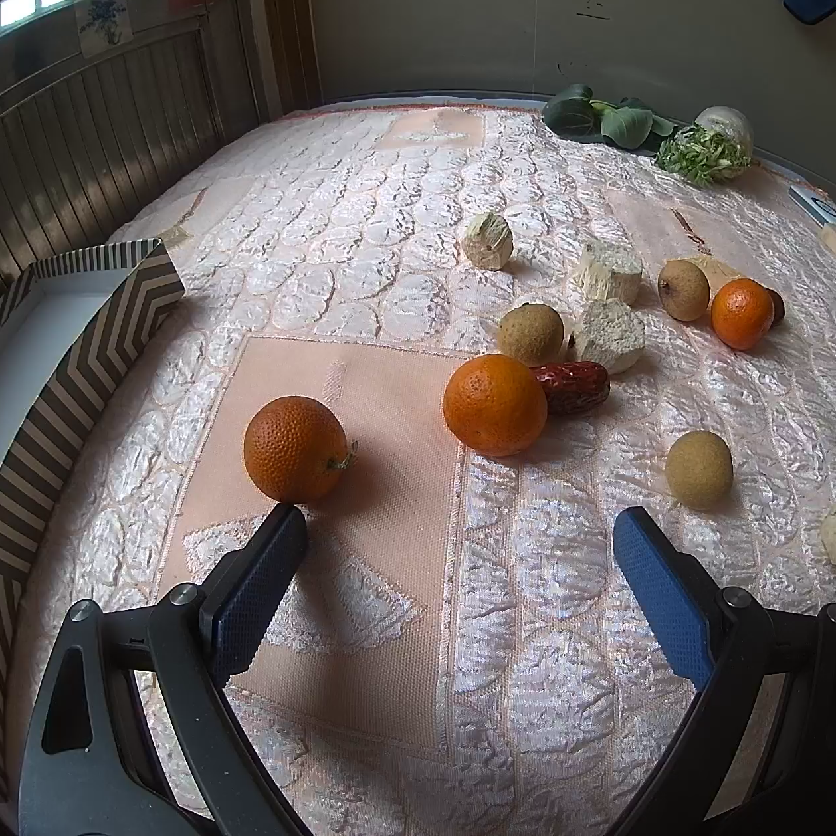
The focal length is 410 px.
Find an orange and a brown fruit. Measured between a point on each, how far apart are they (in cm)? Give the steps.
Orange: pixel (492, 399), depth ≈ 11.3 cm
Brown fruit: pixel (573, 387), depth ≈ 12.9 cm
Difference across the image ≈ 2.8 cm
Depth difference = 12.9 − 11.3 = 1.6 cm
Straight-line distance = √(difference across the image² + depth difference²) = √(2.8² + 1.6²) = 3.2 cm
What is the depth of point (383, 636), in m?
0.10
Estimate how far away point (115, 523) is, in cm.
10.9
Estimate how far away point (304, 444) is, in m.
0.10
